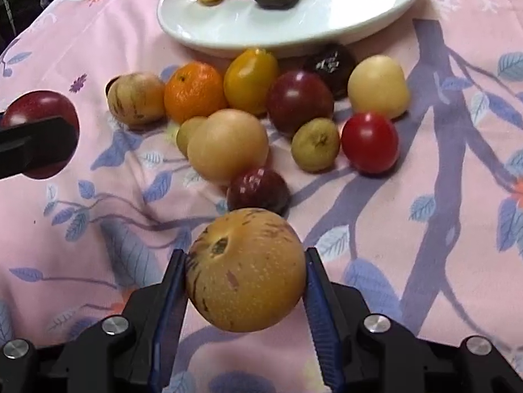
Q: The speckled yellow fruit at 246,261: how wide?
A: 3.7 cm.
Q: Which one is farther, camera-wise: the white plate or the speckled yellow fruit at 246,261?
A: The white plate.
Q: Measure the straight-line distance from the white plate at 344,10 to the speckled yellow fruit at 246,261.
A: 24.9 cm.
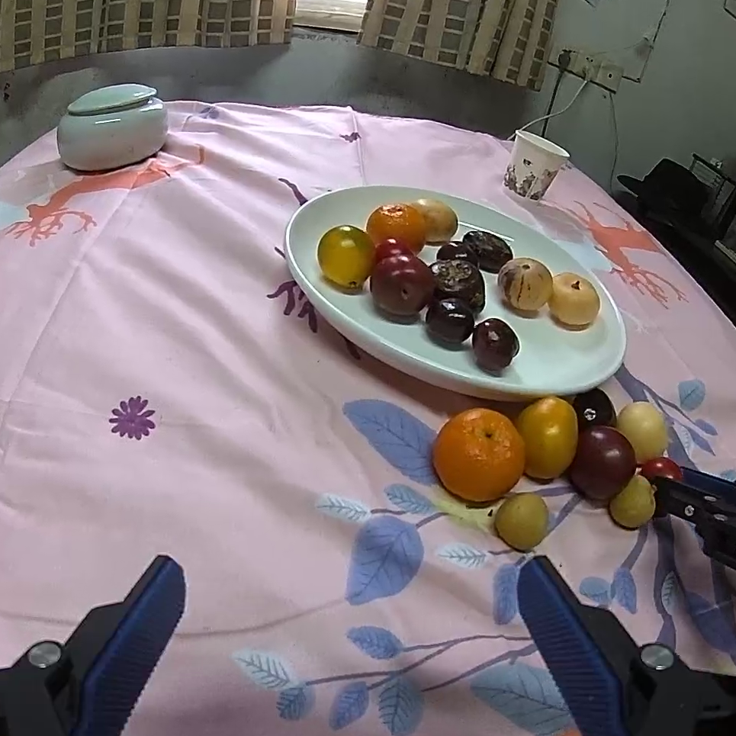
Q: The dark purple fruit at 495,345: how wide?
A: 2.9 cm.
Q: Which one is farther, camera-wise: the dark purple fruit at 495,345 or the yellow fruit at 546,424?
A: The dark purple fruit.
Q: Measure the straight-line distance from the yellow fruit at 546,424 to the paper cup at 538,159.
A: 41.3 cm.
